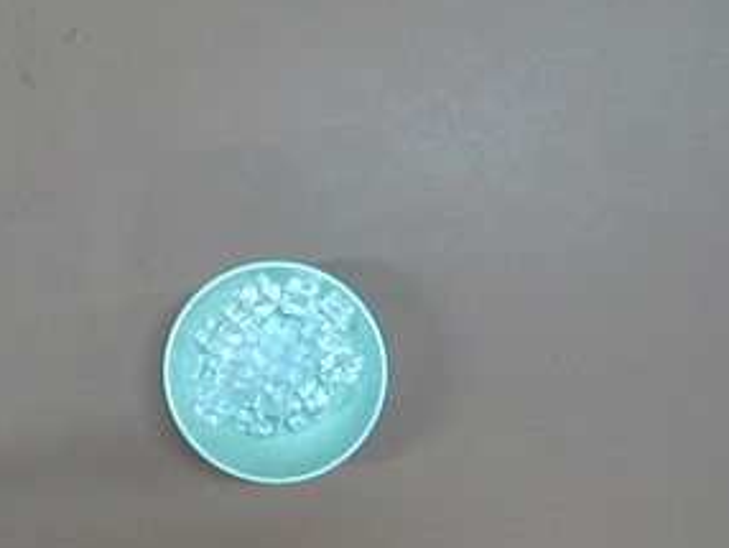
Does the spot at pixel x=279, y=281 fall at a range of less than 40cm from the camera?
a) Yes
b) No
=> b) No
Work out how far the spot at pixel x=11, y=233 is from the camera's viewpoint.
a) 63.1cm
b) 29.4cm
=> a) 63.1cm
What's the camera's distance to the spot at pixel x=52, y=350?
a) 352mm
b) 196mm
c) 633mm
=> c) 633mm
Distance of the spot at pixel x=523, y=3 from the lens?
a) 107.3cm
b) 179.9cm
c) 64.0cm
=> c) 64.0cm
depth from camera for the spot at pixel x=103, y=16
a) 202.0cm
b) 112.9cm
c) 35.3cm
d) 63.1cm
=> d) 63.1cm
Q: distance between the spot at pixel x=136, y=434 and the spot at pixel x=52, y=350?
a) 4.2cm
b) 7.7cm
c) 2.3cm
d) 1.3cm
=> b) 7.7cm
